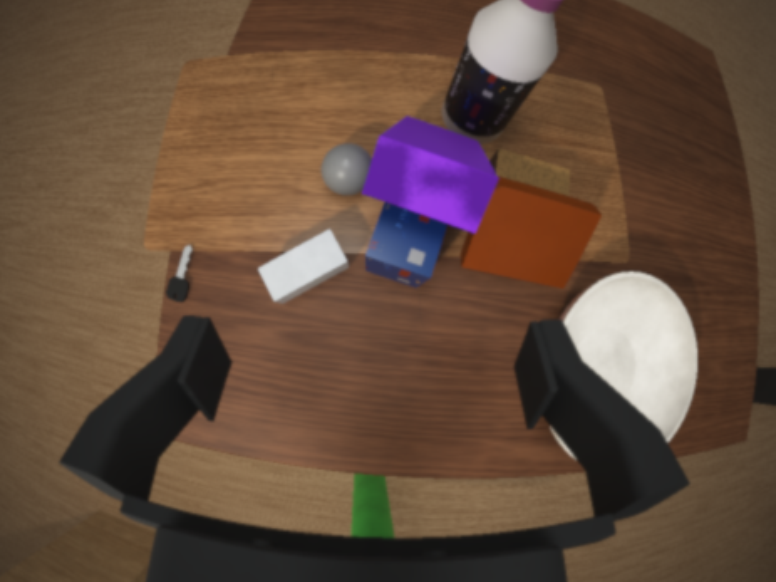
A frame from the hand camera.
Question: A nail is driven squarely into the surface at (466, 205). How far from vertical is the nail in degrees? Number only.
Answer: 37

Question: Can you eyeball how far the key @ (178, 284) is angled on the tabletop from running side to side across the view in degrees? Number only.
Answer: 75

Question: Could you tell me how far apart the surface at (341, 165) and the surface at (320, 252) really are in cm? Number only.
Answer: 6.7

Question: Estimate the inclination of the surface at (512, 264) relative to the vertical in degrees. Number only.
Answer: 44

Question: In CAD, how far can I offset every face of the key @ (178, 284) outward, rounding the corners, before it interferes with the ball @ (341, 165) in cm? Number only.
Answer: 12.9

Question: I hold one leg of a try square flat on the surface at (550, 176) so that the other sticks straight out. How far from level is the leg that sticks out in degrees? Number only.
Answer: 90

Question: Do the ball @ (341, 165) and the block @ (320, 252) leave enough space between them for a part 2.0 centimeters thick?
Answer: yes

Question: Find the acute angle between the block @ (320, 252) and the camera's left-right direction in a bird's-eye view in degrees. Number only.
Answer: 29

